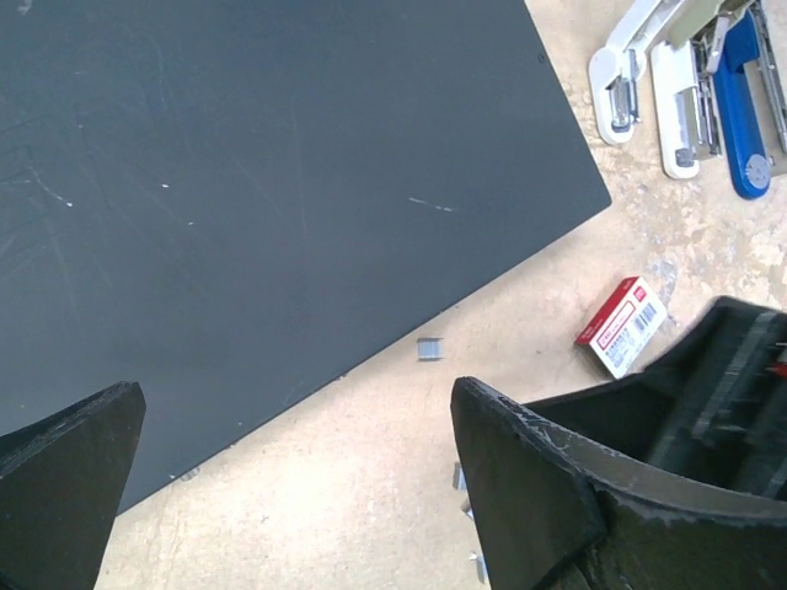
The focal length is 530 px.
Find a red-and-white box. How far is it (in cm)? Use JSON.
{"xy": [622, 326], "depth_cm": 36.5}
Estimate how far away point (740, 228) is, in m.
0.432
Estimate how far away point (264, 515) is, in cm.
29.1
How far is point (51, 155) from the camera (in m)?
0.224
